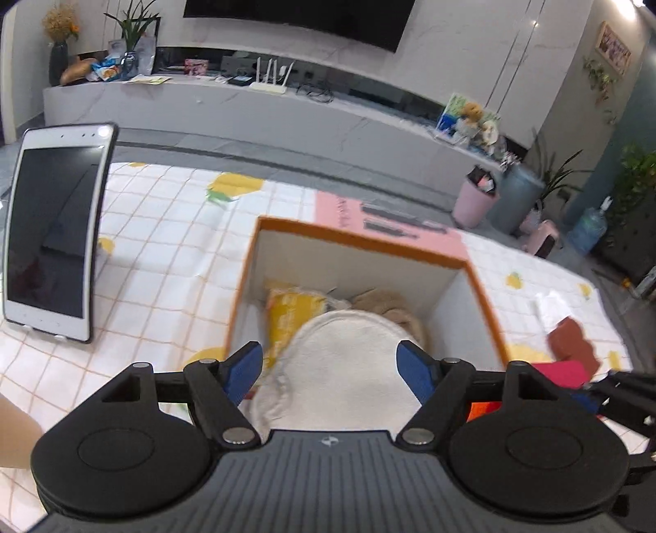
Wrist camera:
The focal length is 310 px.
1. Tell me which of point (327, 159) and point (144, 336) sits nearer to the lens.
point (144, 336)
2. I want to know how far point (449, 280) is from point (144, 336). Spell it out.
one foot
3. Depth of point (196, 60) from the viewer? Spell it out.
four feet
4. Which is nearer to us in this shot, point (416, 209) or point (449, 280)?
point (449, 280)
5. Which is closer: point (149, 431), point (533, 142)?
point (149, 431)
